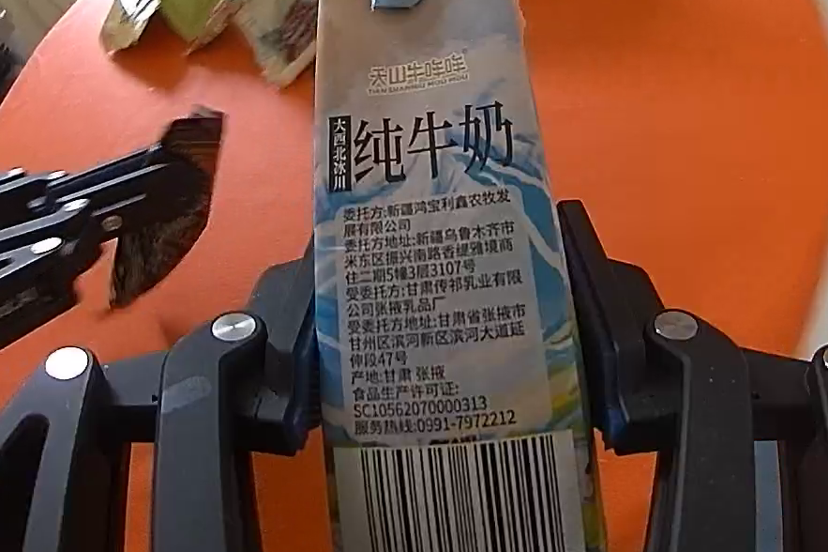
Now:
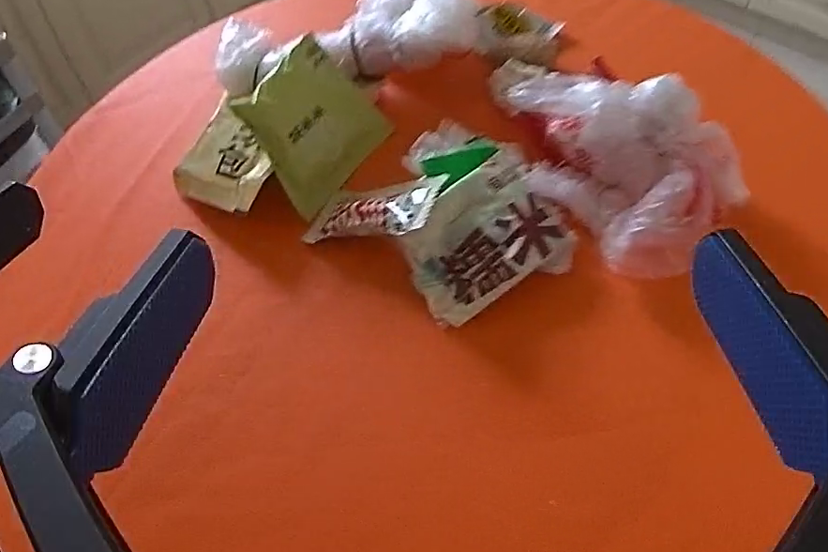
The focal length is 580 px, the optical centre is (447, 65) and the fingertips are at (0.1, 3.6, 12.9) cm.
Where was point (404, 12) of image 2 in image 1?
out of view
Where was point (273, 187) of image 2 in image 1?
[160, 19]
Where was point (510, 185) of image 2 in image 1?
out of view
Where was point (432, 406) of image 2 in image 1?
[259, 156]
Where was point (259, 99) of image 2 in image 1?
out of view
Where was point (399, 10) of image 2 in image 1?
out of view
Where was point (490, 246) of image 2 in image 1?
[308, 8]
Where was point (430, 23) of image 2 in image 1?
out of view
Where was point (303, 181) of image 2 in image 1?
[187, 11]
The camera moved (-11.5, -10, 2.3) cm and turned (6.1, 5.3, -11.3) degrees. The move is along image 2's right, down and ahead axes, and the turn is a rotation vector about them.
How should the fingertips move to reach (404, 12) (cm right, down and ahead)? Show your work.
In image 1: out of view, so can't triangulate
Estimated depth ≈ 35.7 cm
Right of the camera = (x - centre x) · depth / focal length = (404 - 447) · 35.7 / 580 = -2.6 cm
Down from the camera = (y - centre y) · depth / focal length = (12 - 65) · 35.7 / 580 = -3.3 cm
Offset = (right, down, depth) - fingertips = (-2.6, -3.3, 35.7) - (0.1, 3.6, 12.9) = (-2.7, -6.9, 22.8) cm
Between the fingers? no
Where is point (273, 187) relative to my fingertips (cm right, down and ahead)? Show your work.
In image 1: (160, 19)
Lens distortion: too large to triangulate
Estimated depth ≈ 32.5 cm
Right of the camera ≈ -10.2 cm
Down from the camera ≈ 7.1 cm
Offset = (right, down, depth) - fingertips = (-10.2, 7.1, 32.5) - (0.1, 3.6, 12.9) = (-10.3, 3.5, 19.6) cm
Between the fingers? no
